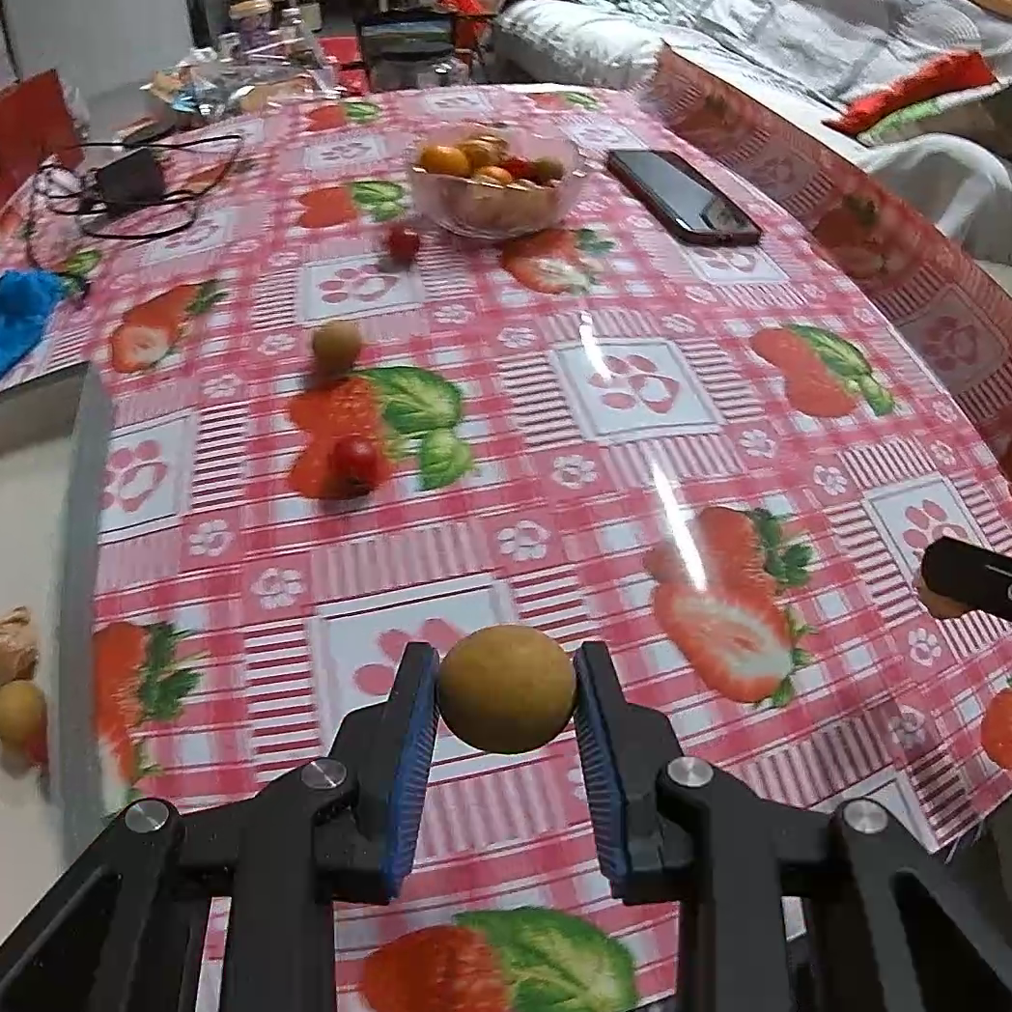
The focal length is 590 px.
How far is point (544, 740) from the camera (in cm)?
10.5
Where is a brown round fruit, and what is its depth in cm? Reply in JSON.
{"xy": [15, 709], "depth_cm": 15.3}
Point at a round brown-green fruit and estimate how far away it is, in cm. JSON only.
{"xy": [504, 683], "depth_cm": 10.2}
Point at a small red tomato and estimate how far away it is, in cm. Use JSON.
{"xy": [402, 242], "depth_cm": 33.5}
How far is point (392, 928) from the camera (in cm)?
14.8
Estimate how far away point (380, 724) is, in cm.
9.0
